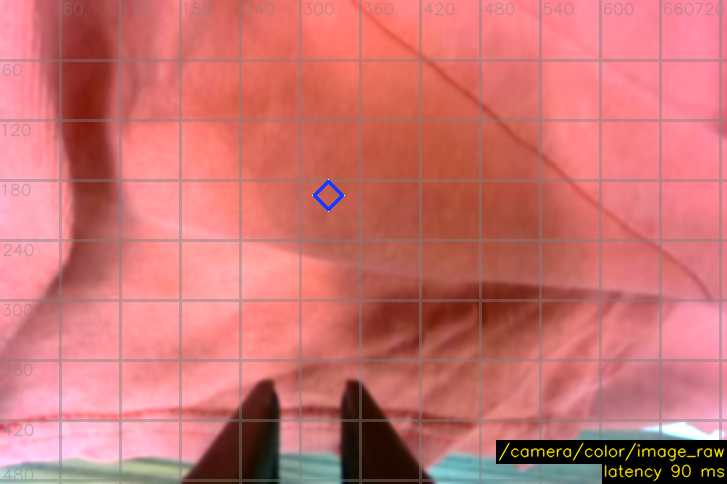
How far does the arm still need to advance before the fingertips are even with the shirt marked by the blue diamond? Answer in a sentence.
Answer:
Measured along the approach axis, the fingertips are short of the shirt marked by the blue diamond by 2.7 cm.
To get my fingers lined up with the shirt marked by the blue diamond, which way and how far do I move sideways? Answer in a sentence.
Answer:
The left-right offset of the shirt marked by the blue diamond with respect to the end effector is 0.4 cm to the right.
